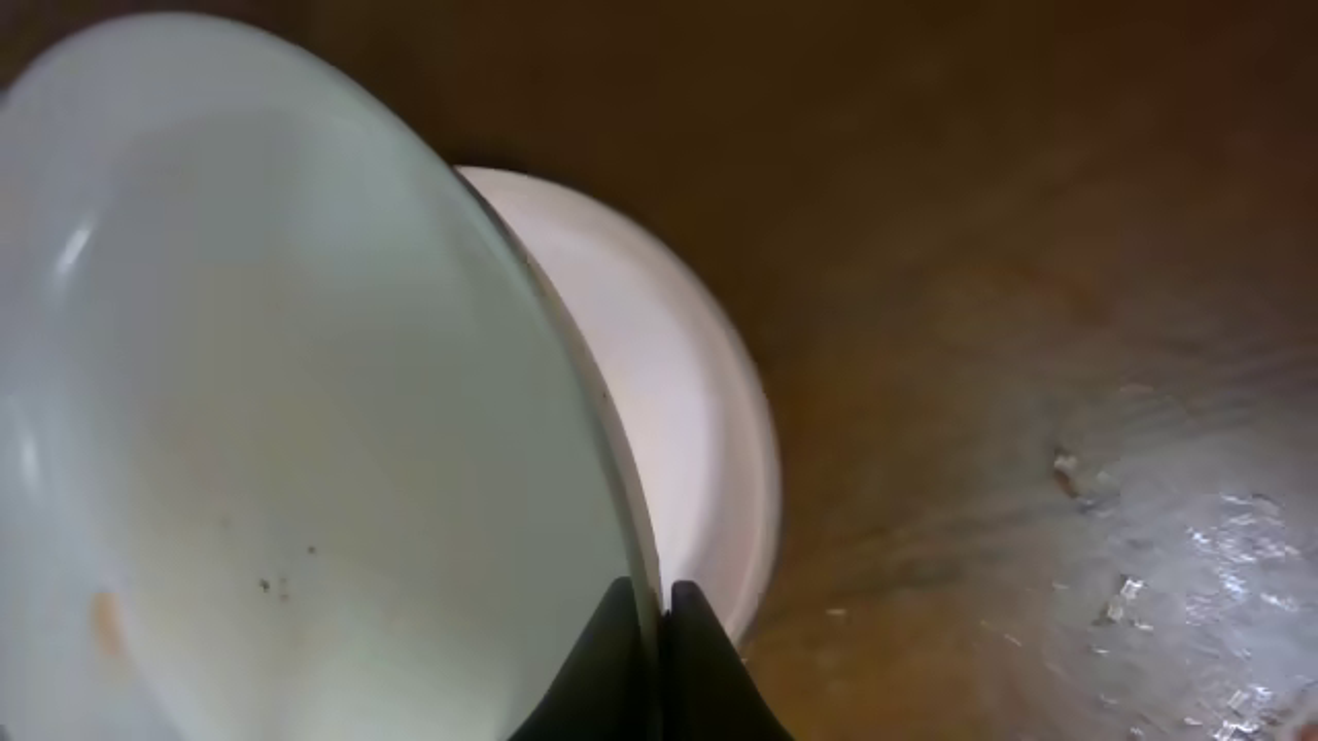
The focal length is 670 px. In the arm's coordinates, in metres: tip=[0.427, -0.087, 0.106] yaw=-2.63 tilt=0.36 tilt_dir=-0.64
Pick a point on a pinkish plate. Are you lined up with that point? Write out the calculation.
Pinkish plate: at (701, 453)
Going straight down, the gripper lands at: (709, 443)
Offset right in the picture ≈ -0.003 m
Offset up in the picture ≈ -0.003 m
Picture right, in the arm's axes = (cos(yaw), sin(yaw)) = (cos(-2.63), sin(-2.63)) = (-0.872, -0.490)
Picture up, in the arm's axes = (-sin(yaw), cos(yaw)) = (0.490, -0.872)
Move = offset right * picture right + offset up * picture up = -0.003 * (-0.872, -0.490) + (-0.003) * (0.490, -0.872) = (0.001, 0.004) m
Goal = tip + move = (0.427, -0.087) + (0.001, 0.004) = (0.428, -0.083) m
Distance to move = sqrt(0.001^2 + 0.004^2) = 0.004 m
Lined up (within 0.02 m)? 0.004 < 0.02, so yes
